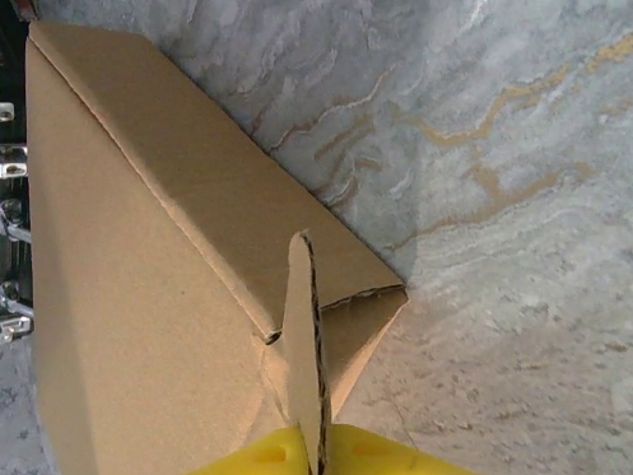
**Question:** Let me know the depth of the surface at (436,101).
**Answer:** The distance from the camera to the surface at (436,101) is 10.1 centimetres.

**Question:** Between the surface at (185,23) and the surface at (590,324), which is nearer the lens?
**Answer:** When the surface at (590,324) and the surface at (185,23) are compared by distance to the camera, the closer is the surface at (590,324).

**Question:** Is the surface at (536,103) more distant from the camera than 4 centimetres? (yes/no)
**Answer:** yes

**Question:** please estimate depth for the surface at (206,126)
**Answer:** The surface at (206,126) sits 14.6 centimetres from the camera.

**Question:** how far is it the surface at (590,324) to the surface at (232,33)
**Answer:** The direct distance between the surface at (590,324) and the surface at (232,33) works out to 12.2 centimetres.

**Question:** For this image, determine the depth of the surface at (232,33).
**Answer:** Measured from the camera, the surface at (232,33) is 14.9 centimetres away.

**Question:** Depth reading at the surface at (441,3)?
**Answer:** From where the picture was taken, the surface at (441,3) is about 9.7 centimetres away.

